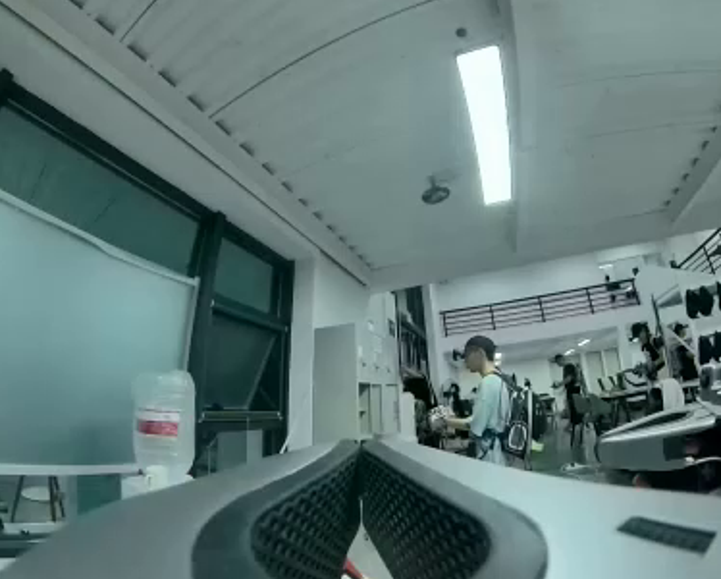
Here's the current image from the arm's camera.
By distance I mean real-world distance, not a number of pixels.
[request] Work out how far the spot at (x=538, y=220) is from the spot at (x=573, y=176).
[reply] 0.67 meters.
[request] How far away from the viewer does the spot at (x=519, y=367) sit?
[reply] 4.93 meters.
[request] hey which is further back, the spot at (x=371, y=64) or the spot at (x=573, y=176)
[reply] The spot at (x=573, y=176).
[request] Where along the depth axis is the spot at (x=561, y=220), counting from the camera?
[reply] 2.69 meters.
[request] How far off is the spot at (x=525, y=222) from whoever took this picture?
[reply] 2.58 meters.
[request] Depth-wise, which is further back, the spot at (x=315, y=388) or the spot at (x=538, y=220)?
[reply] The spot at (x=538, y=220).
[request] Can you estimate how far the spot at (x=315, y=388) is from the spot at (x=519, y=367)?
[reply] 4.29 meters.
[request] Between the spot at (x=561, y=220) and the spot at (x=525, y=222), what's the distance?
[reply] 0.54 meters.
